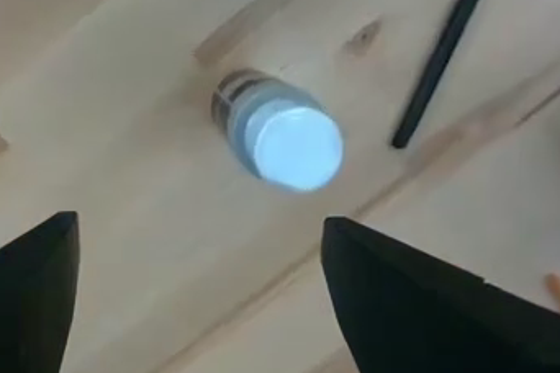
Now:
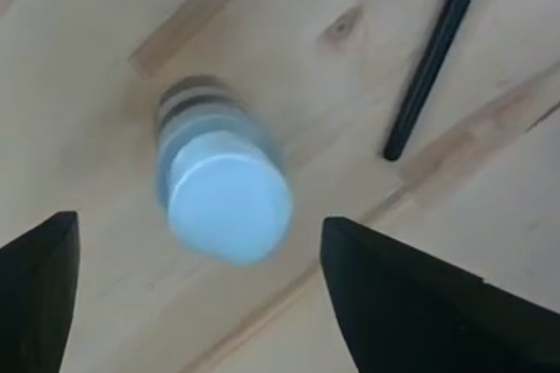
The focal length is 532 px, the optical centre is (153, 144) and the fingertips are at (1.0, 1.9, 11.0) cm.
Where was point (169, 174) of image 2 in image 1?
[243, 135]
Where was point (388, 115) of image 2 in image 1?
[398, 111]
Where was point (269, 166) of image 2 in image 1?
[331, 122]
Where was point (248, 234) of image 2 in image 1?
[307, 174]
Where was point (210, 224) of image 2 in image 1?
[282, 164]
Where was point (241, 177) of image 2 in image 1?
[308, 129]
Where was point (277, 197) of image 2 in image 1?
[332, 147]
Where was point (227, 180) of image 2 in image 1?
[298, 131]
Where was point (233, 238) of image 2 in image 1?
[297, 176]
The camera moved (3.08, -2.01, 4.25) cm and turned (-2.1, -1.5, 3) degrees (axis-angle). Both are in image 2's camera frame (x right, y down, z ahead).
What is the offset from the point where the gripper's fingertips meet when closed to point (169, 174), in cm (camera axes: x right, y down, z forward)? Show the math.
Match in image 1: (243, 135)
Lens distortion: small
With the camera's turn undone = (243, 135) rotated by (2.1, 1.5, -3) degrees = (256, 110)
Shift in x = 256 − 169 = 87 px
Pixels from centre = 256 − 153 = 103 px
Depth = (focal length × move right − pixels from centre × move ahead) ÷ shift = (532 × 3.08 − 103 × 4.25) ÷ 87 = (1638.56 − 437.75) ÷ 87 = 1200.81 ÷ 87 = 13.8 cm
Right of the camera = (x − centre x) × depth ÷ focal length = (169 − 153) × 13.8 ÷ 532 = 0.4 cm
Down from the camera = (y − centre y) × depth ÷ focal length = (174 − 144) × 13.8 ÷ 532 = 0.8 cm
Offset = (right, down, depth) − fingertips = (0.4, 0.8, 13.8) − (1.0, 1.9, 11.0) = (-0.6, -1.1, 2.8) cm
Between the fingers? no
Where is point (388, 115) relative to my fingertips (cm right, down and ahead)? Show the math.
Match in image 1: (398, 111)
Lens distortion: small
With the camera's turn undone = (398, 111) rotated by (2.1, 1.5, -3) degrees = (413, 77)
Shift in y = 77 − 115 = -38 px
Pixels from centre = 77 − 144 = -67 px
Depth = (focal length × move down − pixels from centre × move ahead) ÷ shift = (532 × (-2.01) − (-67) × 4.25) ÷ (-38) = (-1069.32 − (-284.75)) ÷ (-38) = -784.57 ÷ (-38) = 20.6 cm
Right of the camera = (x − centre x) × depth ÷ focal length = (388 − 153) × 20.6 ÷ 532 = 9.1 cm
Down from the camera = (y − centre y) × depth ÷ focal length = (115 − 144) × 20.6 ÷ 532 = -1.1 cm
Offset = (right, down, depth) − fingertips = (9.1, -1.1, 20.6) − (1.0, 1.9, 11.0) = (8.1, -3.0, 9.6) cm
Between the fingers? no
